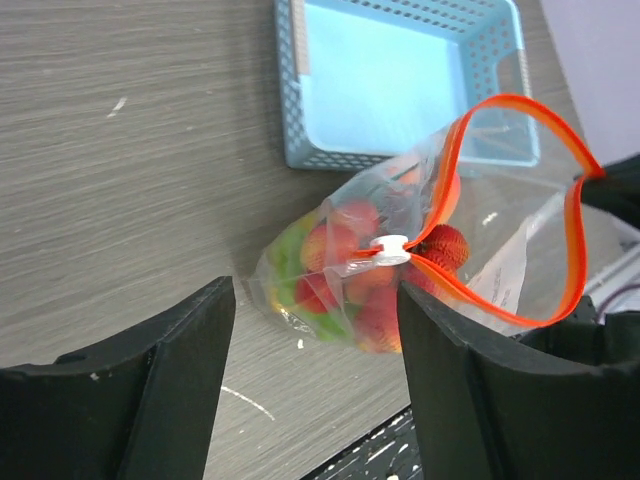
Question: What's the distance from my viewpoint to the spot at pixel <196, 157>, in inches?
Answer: 14.2 in

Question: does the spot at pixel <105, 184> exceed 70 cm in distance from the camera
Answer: Nope

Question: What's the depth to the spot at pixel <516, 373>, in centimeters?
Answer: 6.0 cm

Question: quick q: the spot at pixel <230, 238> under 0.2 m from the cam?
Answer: Nope

